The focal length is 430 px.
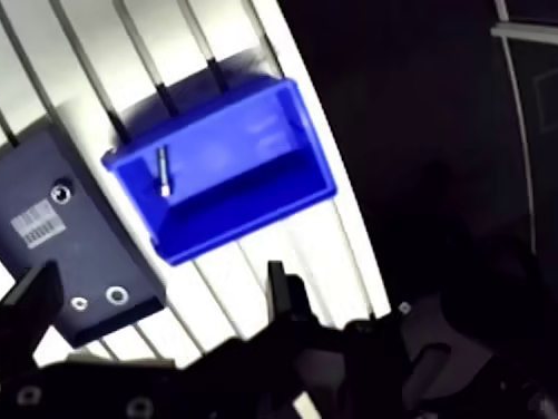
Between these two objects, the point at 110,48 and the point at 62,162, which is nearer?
the point at 110,48

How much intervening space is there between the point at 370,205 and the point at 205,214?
1.199 m

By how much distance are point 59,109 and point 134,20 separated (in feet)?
0.345

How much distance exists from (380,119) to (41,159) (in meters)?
1.218

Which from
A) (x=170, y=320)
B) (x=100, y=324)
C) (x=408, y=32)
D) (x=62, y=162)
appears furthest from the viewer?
(x=408, y=32)

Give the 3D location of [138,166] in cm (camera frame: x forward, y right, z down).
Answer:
(36.6, -12.5, -3.9)

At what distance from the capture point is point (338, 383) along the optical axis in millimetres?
117

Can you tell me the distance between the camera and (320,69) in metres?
1.288

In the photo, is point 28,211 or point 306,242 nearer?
point 28,211

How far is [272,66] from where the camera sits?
375mm

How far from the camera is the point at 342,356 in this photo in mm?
110

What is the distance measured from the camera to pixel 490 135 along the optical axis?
1532mm

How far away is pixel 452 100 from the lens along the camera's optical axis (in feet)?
4.713

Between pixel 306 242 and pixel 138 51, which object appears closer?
pixel 138 51

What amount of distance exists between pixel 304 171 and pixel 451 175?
1346 mm

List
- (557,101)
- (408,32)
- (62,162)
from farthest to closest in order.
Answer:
(557,101) → (408,32) → (62,162)

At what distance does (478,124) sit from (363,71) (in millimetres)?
537

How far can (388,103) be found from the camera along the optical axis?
138.5cm

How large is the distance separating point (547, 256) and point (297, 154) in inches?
79.70

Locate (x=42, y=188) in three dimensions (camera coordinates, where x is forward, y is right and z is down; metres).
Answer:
(0.360, -0.222, -0.021)

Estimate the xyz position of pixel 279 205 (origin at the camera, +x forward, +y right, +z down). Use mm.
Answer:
(352, 0, -3)

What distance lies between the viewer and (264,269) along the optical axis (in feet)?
1.466

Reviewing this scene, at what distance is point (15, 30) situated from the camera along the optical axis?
0.303 m
